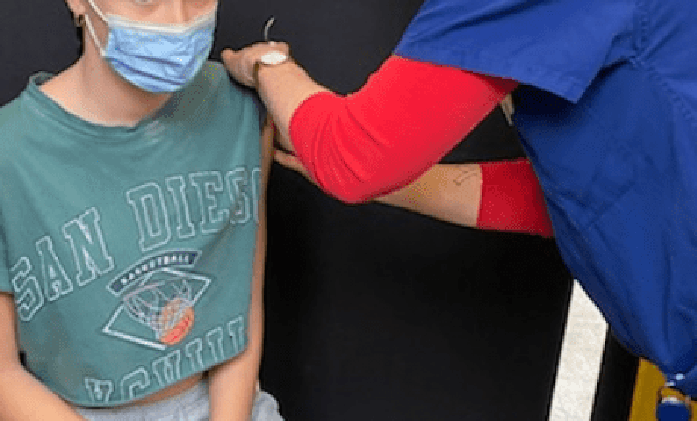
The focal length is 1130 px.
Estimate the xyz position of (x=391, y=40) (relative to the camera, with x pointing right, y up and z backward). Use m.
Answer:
(0.07, 0.26, -1.74)

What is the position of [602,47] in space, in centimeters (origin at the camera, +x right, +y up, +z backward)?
(22, 14, -102)

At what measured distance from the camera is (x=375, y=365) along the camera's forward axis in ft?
6.52

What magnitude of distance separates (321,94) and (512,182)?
1.07ft

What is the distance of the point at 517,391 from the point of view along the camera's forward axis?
202cm

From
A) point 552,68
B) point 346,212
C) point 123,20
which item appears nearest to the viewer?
point 552,68

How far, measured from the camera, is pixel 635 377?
199cm

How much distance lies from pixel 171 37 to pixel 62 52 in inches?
22.6

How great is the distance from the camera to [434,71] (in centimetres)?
107

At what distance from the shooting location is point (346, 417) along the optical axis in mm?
2035

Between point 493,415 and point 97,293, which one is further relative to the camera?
point 493,415

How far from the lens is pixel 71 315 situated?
1.31 meters

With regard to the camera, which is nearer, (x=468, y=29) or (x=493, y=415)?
(x=468, y=29)

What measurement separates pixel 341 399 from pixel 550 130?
3.29ft

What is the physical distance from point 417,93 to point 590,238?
23 centimetres

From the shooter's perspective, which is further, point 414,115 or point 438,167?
point 438,167

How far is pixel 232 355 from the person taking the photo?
143 centimetres

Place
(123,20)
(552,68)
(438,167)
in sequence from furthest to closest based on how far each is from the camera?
1. (438,167)
2. (123,20)
3. (552,68)

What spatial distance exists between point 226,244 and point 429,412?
0.76m

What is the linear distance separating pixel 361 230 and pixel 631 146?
33.2 inches

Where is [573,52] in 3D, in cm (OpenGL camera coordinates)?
(20, 14, -102)

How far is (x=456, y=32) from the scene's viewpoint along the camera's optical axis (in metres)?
1.05

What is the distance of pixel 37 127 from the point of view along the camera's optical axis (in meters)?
1.27
